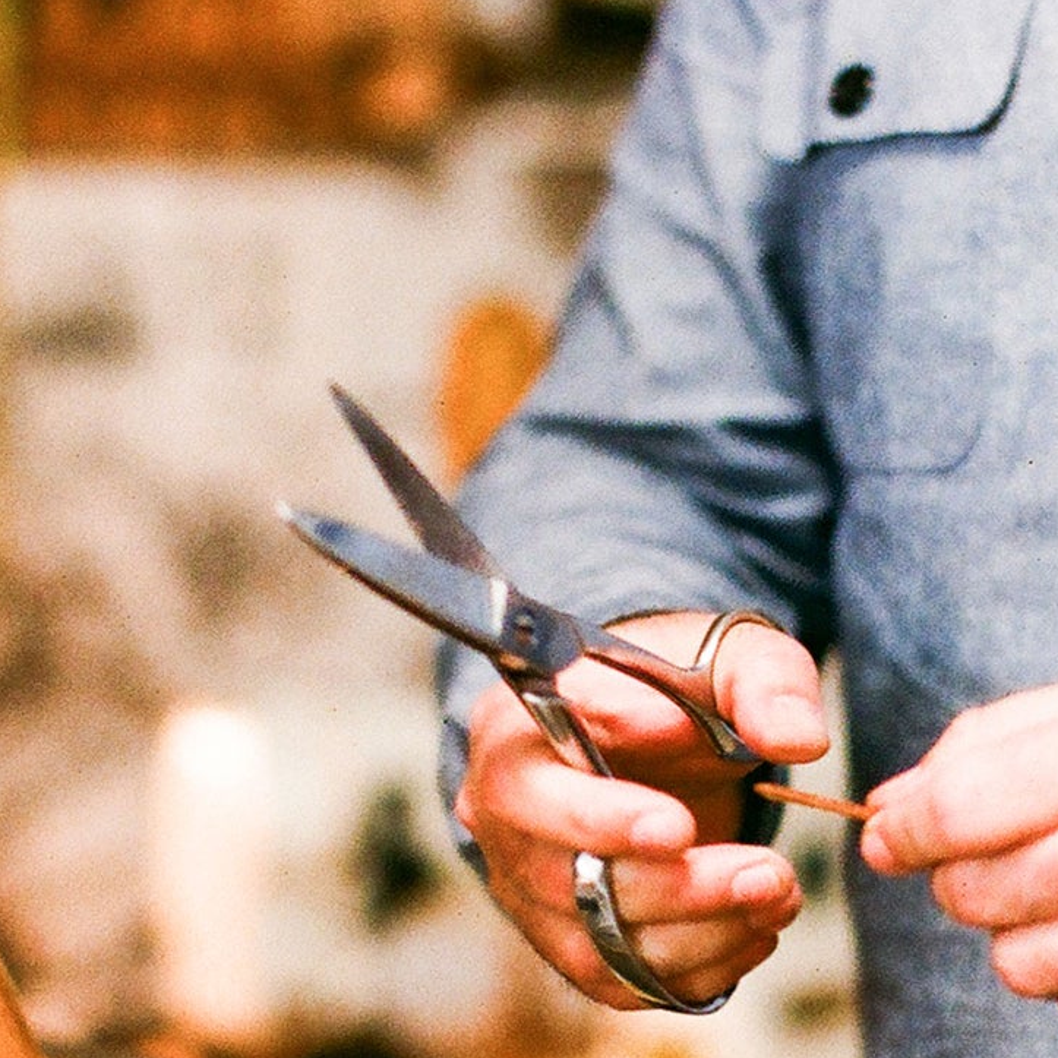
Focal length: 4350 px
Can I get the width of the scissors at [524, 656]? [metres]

About 0.067 m across.

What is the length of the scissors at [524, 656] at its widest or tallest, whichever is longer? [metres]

Around 0.191 m, longest side.

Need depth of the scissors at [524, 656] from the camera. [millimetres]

Its depth is about 1133 mm.

